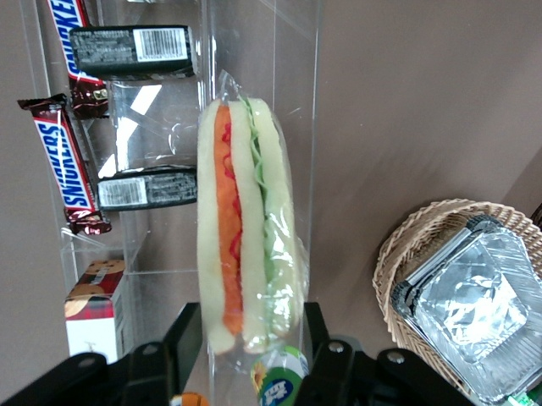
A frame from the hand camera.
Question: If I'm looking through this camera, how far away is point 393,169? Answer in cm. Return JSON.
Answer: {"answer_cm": 42.0}

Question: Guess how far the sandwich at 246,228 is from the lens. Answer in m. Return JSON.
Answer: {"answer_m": 0.174}

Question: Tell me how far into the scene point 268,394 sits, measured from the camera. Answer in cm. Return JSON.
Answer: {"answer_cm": 24.0}

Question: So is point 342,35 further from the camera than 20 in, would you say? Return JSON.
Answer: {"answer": false}

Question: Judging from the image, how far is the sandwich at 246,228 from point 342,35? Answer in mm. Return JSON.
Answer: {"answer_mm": 296}

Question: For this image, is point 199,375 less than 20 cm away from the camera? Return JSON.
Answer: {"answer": false}

